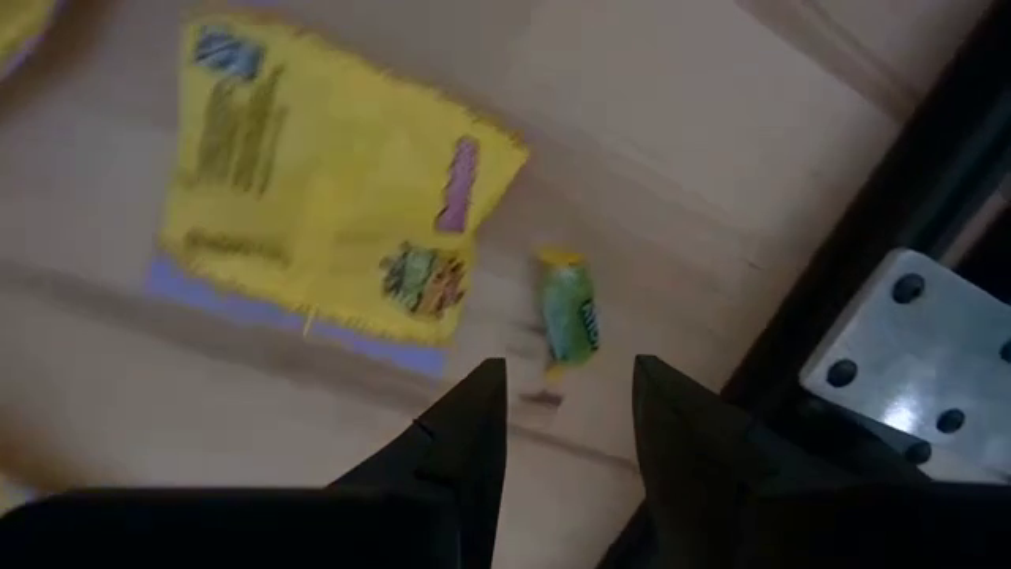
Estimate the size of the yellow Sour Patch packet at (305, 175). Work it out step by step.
True size ≈ 7.3 cm
Opposite edges: (180, 123), (473, 246)
Size in pixels = √((473 − 180)² + (246 − 123)²) = 318 px
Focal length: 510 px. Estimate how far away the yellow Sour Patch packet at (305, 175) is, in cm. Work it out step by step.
Distance from the camera = focal length × true size / size in pixels = 510 × 7.3 / 318 = 11.7 cm
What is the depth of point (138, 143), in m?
0.12
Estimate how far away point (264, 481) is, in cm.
16.5
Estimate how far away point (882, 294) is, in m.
0.15
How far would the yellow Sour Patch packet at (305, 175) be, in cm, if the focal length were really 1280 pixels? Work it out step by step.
Distance from the camera = focal length × true size / size in pixels = 1280 × 7.3 / 318 = 29.4 cm
